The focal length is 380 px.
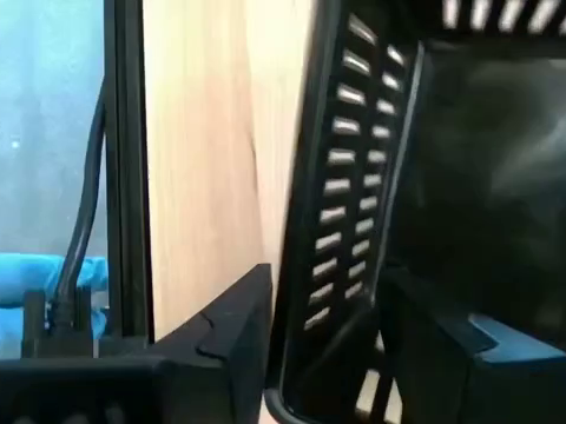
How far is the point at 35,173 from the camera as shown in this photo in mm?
1266

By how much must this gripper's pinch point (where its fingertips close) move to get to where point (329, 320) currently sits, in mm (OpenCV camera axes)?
(-1, 10, -8)

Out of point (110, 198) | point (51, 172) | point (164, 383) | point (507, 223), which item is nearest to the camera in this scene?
point (164, 383)

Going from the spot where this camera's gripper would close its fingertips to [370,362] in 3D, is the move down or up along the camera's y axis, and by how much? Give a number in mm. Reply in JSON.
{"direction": "down", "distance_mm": 25}

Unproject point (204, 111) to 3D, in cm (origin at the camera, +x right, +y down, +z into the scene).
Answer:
(-3.1, -4.0, 15.1)

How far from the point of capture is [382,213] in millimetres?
113

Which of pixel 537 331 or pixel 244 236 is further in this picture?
pixel 244 236

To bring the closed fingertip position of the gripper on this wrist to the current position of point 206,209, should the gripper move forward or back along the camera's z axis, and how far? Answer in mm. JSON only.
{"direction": "forward", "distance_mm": 37}

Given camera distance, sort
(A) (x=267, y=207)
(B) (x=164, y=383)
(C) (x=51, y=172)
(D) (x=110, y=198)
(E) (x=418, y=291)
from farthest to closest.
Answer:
(C) (x=51, y=172) → (D) (x=110, y=198) → (A) (x=267, y=207) → (E) (x=418, y=291) → (B) (x=164, y=383)

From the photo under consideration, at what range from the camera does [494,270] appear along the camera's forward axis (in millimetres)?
107

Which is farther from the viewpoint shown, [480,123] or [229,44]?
[229,44]

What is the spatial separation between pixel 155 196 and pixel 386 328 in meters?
0.103

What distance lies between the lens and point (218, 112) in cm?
14.9

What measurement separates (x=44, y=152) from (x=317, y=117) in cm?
143.8

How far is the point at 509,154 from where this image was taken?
106 mm

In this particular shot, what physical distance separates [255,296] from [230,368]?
0.98 inches

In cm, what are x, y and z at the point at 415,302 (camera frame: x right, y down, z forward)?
(2.8, 1.9, 7.9)

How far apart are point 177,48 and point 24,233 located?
135.5 centimetres

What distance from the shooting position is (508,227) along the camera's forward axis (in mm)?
106

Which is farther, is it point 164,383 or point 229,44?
point 229,44

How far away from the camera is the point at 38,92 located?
130.8 centimetres

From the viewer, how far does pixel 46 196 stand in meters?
1.239

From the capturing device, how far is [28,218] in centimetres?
125.0

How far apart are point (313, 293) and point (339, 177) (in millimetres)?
28

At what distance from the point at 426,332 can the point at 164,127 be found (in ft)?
0.412

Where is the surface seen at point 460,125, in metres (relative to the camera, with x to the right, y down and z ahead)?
(0.051, -0.025, 0.109)

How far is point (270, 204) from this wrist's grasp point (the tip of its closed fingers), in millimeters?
40
